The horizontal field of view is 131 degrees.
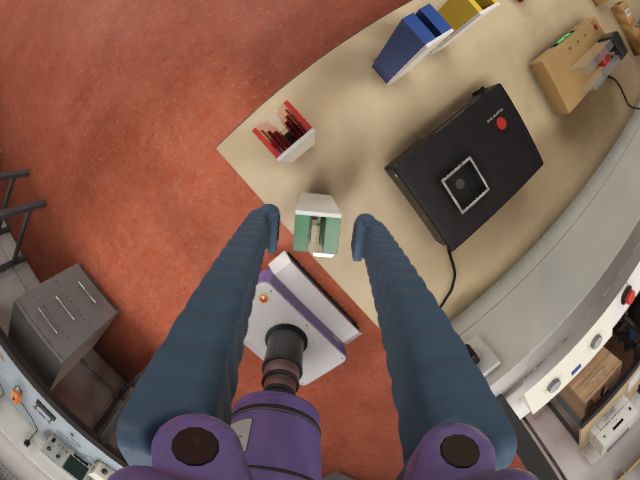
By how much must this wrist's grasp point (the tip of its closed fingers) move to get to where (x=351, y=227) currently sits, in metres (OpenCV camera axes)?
(0.056, -0.011, 0.153)

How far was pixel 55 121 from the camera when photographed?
109.6 cm

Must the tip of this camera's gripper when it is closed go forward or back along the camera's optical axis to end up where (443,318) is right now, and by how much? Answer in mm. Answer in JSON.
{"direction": "back", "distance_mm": 197}

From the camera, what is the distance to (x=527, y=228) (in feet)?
1.519

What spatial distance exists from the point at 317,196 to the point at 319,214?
0.446ft

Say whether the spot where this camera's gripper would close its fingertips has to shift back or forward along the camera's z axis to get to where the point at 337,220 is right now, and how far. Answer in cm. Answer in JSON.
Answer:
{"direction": "back", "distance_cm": 2.4}

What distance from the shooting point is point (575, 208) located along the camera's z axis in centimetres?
42.8

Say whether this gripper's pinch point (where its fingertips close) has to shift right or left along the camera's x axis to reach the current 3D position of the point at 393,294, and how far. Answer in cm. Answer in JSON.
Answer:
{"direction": "right", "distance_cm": 4.0}

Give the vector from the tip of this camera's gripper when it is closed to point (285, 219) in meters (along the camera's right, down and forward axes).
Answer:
(-0.052, -0.024, 0.147)

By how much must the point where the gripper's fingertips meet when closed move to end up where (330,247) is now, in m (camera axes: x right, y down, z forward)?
(0.015, 0.017, -0.017)

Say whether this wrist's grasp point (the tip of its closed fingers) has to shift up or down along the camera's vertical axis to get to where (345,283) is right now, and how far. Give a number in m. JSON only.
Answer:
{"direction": "down", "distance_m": 0.085}

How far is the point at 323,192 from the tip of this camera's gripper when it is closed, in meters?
0.152

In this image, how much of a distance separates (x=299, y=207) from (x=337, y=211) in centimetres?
4.0

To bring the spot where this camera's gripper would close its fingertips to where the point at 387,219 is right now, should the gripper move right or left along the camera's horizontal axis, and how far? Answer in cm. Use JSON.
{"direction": "right", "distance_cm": 11.6}

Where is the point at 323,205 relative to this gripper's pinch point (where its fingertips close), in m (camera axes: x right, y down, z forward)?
(0.008, -0.031, 0.022)

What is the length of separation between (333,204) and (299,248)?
0.085 metres

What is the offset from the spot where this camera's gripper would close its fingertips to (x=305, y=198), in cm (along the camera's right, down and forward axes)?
(-1.5, -4.6, 6.8)

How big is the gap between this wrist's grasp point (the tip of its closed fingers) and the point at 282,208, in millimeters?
158

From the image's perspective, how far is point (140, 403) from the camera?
4.8 centimetres

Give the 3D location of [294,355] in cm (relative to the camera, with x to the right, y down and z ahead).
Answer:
(-10.0, 45.1, 103.0)
